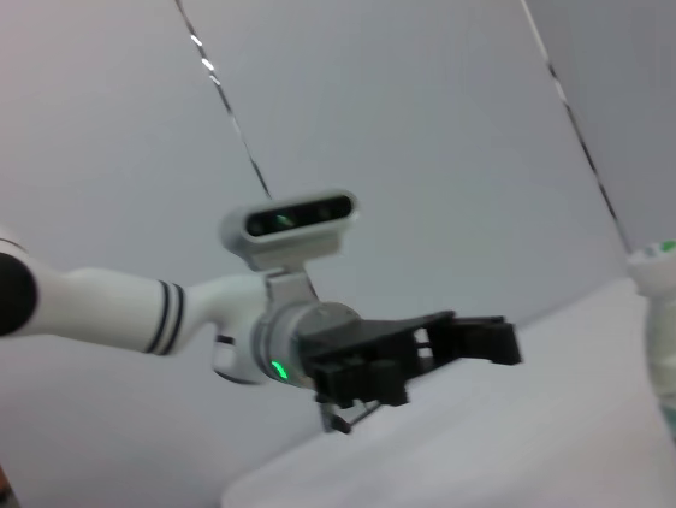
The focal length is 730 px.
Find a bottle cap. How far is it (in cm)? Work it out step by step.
Pixel: (664, 266)
Edges: (652, 244), (671, 288)
Size in the image = √((671 - 652)² + (288 - 244)²) = 48 px
Physical size ≈ 2.6 cm
Depth = focal length · physical size / size in the image = 730 · 2.6 / 48 = 39.5 cm
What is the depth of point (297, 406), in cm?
89.5
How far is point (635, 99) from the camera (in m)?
0.81
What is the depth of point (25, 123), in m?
0.82
